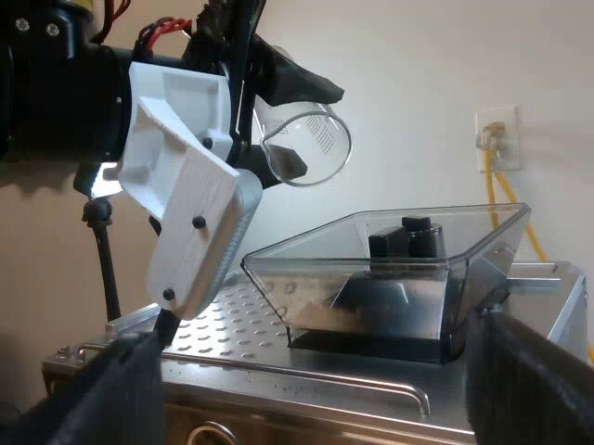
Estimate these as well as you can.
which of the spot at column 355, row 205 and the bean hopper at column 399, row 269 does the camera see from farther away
the spot at column 355, row 205

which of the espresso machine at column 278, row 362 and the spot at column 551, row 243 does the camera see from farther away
the spot at column 551, row 243

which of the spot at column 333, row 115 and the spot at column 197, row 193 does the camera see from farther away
the spot at column 333, row 115

